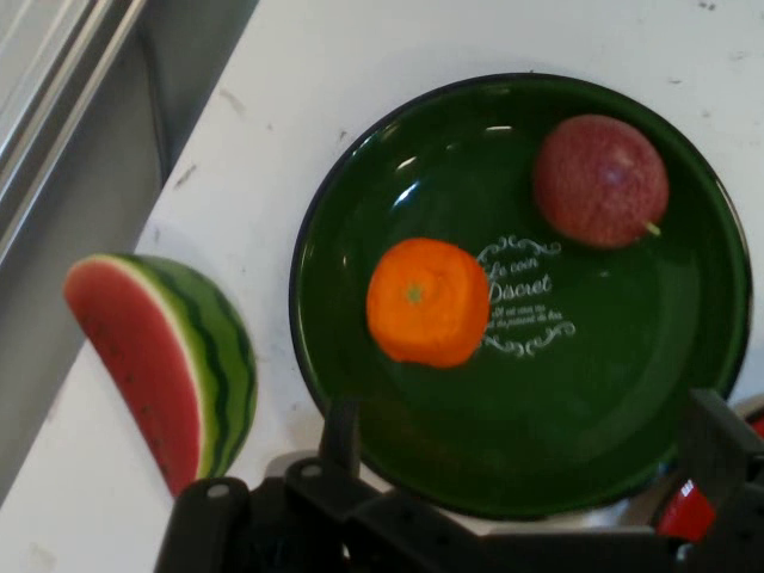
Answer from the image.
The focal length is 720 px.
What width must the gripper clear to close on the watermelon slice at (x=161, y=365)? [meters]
0.076 meters

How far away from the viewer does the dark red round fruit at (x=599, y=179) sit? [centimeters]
33.6 centimeters

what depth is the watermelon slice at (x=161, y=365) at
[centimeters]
36.7 centimeters

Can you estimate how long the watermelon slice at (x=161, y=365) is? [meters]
0.124 meters

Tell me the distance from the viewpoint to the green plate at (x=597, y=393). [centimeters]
36.3 centimeters

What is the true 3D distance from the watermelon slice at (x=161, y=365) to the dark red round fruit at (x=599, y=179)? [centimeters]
23.2 centimeters

